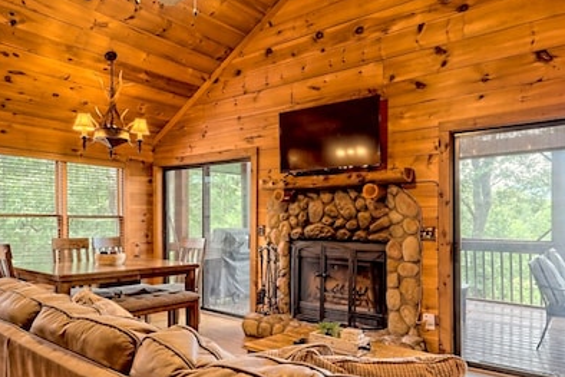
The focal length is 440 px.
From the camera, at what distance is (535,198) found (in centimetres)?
361

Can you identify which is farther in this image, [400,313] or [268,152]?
[268,152]

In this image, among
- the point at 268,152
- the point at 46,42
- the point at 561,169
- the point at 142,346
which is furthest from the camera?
the point at 268,152

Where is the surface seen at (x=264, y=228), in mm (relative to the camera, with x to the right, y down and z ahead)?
(-215, 464, 4997)

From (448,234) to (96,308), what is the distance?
3101 mm

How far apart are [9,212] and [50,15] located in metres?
2.33

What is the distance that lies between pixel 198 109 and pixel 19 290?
436cm

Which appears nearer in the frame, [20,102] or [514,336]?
[514,336]

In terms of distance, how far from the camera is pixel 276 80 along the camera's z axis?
5111 millimetres

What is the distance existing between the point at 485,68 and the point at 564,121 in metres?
0.73

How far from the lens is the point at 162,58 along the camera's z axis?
5.01 metres

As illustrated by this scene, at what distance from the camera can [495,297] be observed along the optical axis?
3.90 m

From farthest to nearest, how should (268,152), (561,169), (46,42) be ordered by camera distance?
1. (268,152)
2. (46,42)
3. (561,169)

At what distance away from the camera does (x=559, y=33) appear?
3500mm

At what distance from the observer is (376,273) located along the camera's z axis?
4186 mm

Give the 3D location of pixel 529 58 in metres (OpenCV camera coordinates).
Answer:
(1.89, -0.99, 3.60)

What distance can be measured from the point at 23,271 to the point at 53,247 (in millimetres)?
931

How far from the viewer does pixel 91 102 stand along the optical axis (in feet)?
17.2

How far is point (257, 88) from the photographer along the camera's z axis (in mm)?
5263

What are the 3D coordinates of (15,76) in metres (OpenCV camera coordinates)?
(-2.76, -1.14, 4.45)

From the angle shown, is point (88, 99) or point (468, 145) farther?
point (88, 99)

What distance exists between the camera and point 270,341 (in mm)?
3266

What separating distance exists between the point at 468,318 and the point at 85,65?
14.9ft
